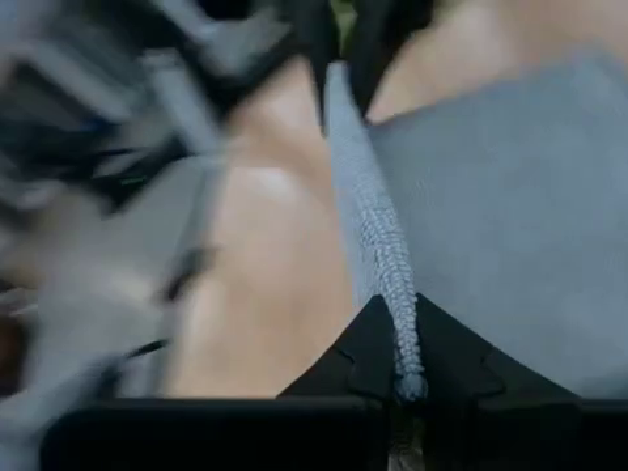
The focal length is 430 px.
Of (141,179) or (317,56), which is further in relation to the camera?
(141,179)

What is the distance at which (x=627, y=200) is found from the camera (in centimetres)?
14.3

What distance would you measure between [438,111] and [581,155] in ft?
0.272

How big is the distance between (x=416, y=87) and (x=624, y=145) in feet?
0.480

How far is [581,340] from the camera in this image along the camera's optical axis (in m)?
0.124

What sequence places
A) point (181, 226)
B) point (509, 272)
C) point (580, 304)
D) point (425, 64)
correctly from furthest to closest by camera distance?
point (181, 226) > point (425, 64) > point (509, 272) > point (580, 304)

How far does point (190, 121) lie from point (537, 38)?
0.377 meters

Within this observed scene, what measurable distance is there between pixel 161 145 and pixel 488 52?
0.501 metres

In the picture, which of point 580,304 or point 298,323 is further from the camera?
point 298,323

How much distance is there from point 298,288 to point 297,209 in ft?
0.230

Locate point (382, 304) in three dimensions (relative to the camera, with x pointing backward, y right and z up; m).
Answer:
(-0.096, 0.016, -0.016)

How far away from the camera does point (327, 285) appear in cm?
22.8

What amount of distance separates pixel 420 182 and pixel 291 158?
16.7cm

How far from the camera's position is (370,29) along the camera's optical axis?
0.182m

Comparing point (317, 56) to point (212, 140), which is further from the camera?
point (212, 140)

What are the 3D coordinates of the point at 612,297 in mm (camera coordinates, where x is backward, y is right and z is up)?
(-127, 96, -20)

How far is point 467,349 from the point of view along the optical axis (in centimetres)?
7.1

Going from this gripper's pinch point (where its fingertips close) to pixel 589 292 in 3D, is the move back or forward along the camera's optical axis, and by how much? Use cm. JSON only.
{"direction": "forward", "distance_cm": 2.4}

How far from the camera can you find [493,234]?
16.5cm

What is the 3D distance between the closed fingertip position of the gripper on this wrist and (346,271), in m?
0.116

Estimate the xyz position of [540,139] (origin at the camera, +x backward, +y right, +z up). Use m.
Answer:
(-0.180, 0.101, 0.043)

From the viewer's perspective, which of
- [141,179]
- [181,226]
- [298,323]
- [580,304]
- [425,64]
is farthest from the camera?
[141,179]

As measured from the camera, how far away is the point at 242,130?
1.593ft

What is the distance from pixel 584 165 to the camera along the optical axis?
0.161 meters

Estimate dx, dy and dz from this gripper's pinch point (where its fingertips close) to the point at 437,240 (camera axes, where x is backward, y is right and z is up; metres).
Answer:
(-0.069, 0.032, 0.017)

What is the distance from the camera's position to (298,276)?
251 mm

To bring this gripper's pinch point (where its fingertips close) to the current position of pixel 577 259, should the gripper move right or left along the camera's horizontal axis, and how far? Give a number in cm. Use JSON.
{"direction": "right", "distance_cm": 7.2}
